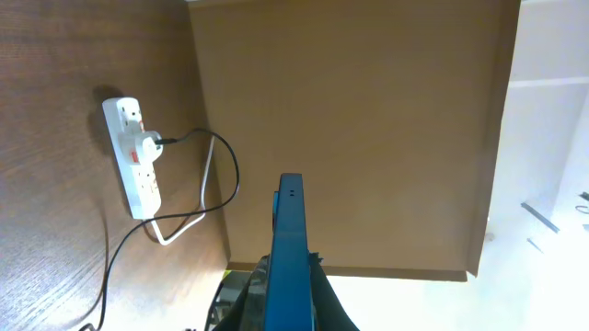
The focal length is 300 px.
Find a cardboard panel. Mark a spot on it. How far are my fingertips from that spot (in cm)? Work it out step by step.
Where the fingertips would meet: pixel (292, 271), depth ≈ 9.5 cm
Cardboard panel: pixel (369, 109), depth ≈ 79.0 cm
Forward = object depth - fingertip depth = 79.0 - 9.5 = 69.5 cm
Right of the fingertips ≈ 19.8 cm
Down from the fingertips ≈ -18.3 cm
Distance = √(forward² + right² + down²) = √(69.5² + 19.8² + (-18.3)²) = 74.5 cm
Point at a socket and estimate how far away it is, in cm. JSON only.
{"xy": [133, 157], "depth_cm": 45.8}
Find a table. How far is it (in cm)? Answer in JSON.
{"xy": [175, 78], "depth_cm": 68.9}
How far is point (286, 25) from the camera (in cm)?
75.4
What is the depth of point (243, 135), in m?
0.872
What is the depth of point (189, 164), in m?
0.740
